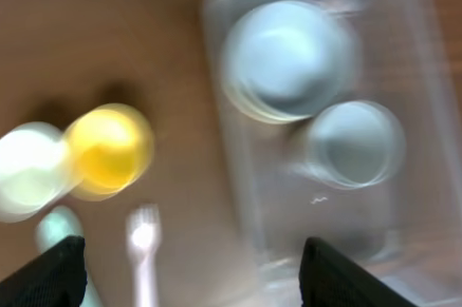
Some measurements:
how far is the fork away from the gripper tips
Measure in cm. Leave out the unit.
=> 30.5
Would a 10 cm advance of the TCP along its approach vector fall short of the yellow cup? True or false?
=> true
Before grasping the yellow cup, does the gripper need to go left? True or false?
=> true
